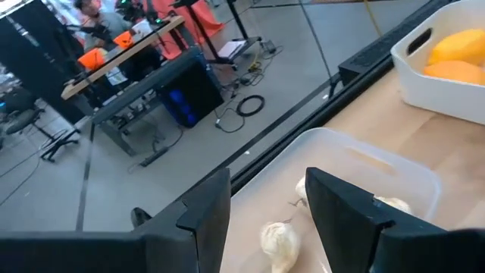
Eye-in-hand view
My fingers vs the white basket @ (452,98): how far apart, left to right? Right: 231 millimetres.
tcp to the white basket @ (452,98) along the approach axis, how far About 187 millimetres.
Tell me whether the white basket @ (452,98) is above or below the gripper axis in the wrist view, and how far. Up: 3 millimetres.
